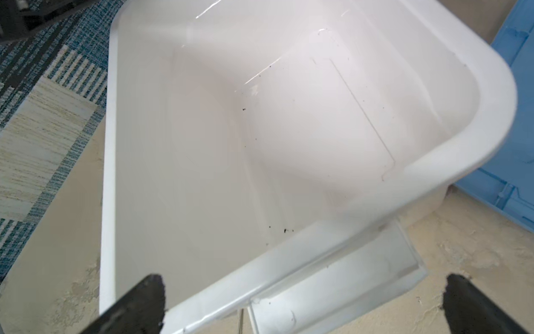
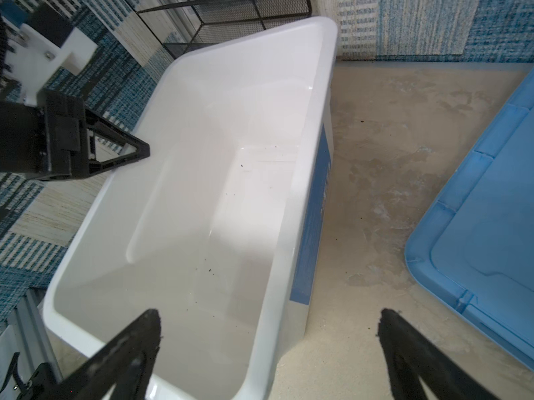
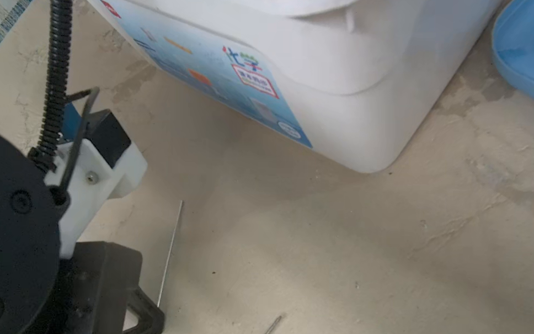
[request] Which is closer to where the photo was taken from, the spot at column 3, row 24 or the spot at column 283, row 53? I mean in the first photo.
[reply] spot at column 3, row 24
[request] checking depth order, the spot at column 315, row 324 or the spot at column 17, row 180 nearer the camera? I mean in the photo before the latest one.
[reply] spot at column 315, row 324
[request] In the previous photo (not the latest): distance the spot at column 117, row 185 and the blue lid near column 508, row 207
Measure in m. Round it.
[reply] 0.43
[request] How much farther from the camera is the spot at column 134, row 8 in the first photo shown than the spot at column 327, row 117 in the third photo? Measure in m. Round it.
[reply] 0.11
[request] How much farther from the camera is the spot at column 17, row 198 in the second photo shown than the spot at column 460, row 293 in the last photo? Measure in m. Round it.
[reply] 0.28
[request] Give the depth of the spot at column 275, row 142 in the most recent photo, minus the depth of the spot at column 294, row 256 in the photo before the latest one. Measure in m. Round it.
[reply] 0.16
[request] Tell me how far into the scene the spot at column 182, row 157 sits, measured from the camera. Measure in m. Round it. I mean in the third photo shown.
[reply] 0.33
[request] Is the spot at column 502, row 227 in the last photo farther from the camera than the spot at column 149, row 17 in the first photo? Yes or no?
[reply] no
